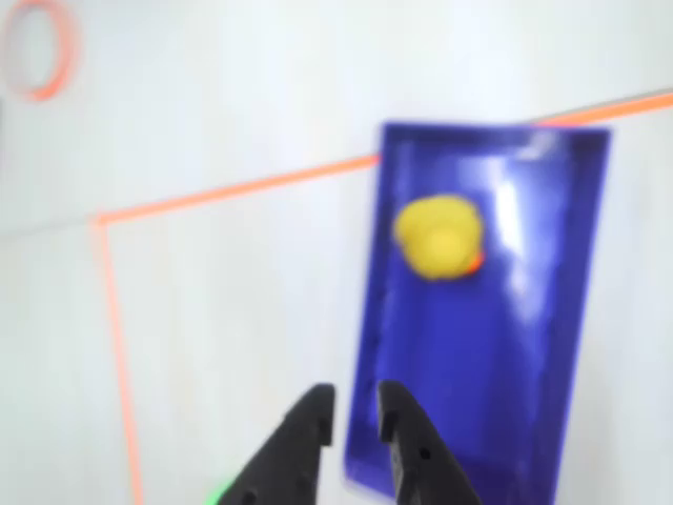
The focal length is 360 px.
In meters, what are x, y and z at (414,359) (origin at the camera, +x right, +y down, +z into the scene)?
(0.077, 0.059, 0.261)

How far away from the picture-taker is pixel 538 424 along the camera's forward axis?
0.22 metres

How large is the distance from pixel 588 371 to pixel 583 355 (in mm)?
10

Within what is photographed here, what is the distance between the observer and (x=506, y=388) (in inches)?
9.27

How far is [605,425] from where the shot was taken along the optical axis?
21.4cm

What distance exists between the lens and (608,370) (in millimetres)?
217

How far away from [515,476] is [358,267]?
170 millimetres

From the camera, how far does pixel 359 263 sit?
0.950 ft

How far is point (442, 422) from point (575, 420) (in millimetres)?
77

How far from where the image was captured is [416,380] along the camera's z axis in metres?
0.26

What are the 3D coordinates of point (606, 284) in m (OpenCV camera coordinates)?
(0.181, 0.005, 0.221)

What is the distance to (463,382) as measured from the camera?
246 millimetres

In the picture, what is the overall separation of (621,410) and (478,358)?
81mm

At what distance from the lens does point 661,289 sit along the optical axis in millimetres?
209
